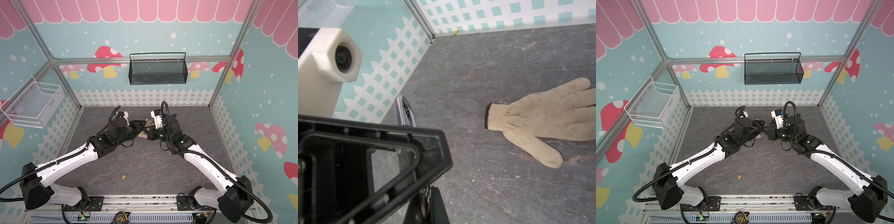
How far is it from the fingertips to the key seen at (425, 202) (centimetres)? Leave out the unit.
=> 1.3
